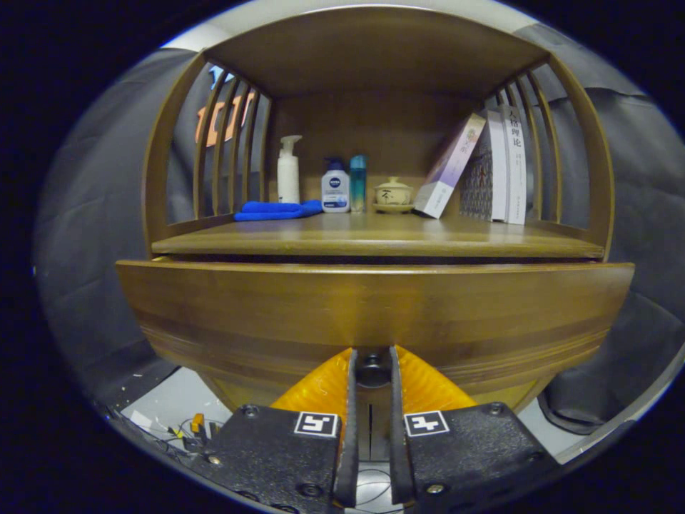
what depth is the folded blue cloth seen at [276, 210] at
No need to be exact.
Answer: 40 cm
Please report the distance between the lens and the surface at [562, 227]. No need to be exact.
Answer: 21 cm
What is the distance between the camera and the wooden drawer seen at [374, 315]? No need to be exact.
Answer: 14 cm
